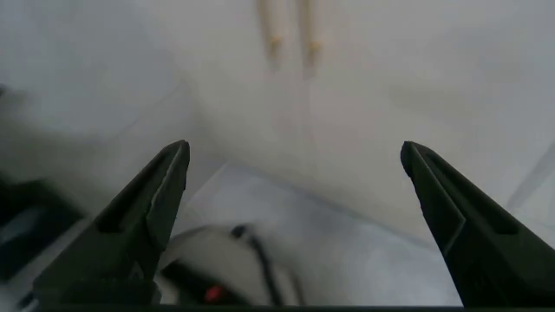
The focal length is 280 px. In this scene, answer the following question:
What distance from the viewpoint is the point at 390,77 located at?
0.405 meters

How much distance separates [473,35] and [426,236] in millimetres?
457

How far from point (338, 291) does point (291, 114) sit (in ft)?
1.521

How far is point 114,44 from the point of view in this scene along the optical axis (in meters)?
0.623

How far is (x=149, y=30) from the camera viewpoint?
2.196 feet

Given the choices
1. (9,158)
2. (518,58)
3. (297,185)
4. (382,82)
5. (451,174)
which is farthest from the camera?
(297,185)

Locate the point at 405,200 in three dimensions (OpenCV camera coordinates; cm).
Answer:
(25.8, 9.2, 57.3)

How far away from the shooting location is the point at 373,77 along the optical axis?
42.1cm

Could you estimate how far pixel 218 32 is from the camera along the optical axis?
1.798 feet

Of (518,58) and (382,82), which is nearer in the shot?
(518,58)

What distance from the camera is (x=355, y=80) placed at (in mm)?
444

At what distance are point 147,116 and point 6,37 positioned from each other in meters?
0.301

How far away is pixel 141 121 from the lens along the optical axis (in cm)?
73.0

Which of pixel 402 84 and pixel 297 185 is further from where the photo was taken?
pixel 297 185

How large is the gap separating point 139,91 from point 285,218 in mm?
550

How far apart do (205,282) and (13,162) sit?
476mm

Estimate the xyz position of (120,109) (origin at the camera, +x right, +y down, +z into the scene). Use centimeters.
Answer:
(-38.0, -11.0, 67.7)

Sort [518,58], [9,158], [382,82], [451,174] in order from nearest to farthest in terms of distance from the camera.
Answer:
[451,174], [518,58], [382,82], [9,158]

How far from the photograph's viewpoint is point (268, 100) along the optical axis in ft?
1.991

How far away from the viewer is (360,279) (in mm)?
716

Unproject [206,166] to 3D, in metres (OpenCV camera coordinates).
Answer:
(-0.243, 0.040, 0.967)

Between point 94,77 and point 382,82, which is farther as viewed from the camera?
point 94,77

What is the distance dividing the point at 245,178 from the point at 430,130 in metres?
0.697
